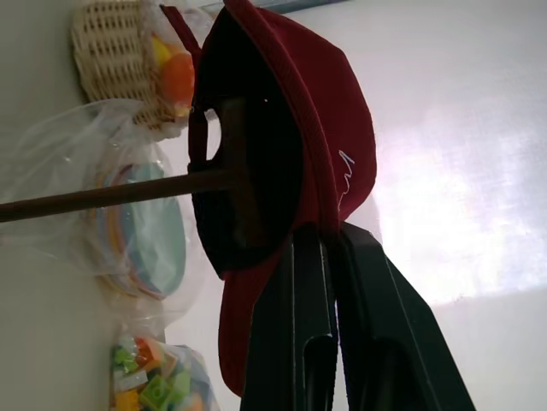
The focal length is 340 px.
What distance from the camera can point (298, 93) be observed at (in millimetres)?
95

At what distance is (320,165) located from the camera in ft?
0.300

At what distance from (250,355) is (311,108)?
6.6cm

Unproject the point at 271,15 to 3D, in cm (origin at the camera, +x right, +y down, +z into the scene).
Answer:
(0.1, -7.4, 13.0)

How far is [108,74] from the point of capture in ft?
1.166

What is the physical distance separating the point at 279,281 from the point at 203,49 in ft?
0.435

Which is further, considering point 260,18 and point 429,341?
point 260,18

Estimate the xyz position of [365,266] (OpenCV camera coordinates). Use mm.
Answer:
(20, 13, 72)

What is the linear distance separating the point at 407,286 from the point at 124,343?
1.260ft

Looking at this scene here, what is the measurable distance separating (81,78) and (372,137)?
1.108 feet

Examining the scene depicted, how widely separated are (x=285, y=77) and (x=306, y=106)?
0.45 inches

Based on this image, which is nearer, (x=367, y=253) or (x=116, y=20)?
(x=367, y=253)

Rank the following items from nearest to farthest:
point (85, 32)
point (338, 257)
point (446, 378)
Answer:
point (446, 378), point (338, 257), point (85, 32)

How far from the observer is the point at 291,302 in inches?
2.64

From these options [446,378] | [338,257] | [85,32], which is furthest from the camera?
[85,32]

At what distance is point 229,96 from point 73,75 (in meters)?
0.277

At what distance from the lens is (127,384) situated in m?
0.348

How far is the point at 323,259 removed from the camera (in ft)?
0.257

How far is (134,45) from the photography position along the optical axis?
0.355 m

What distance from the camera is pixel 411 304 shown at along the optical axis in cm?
6.5

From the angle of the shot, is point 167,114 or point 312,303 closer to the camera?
point 312,303

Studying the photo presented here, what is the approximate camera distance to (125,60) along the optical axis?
35.5 cm

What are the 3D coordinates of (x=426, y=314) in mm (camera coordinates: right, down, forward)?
(30, 21, 64)
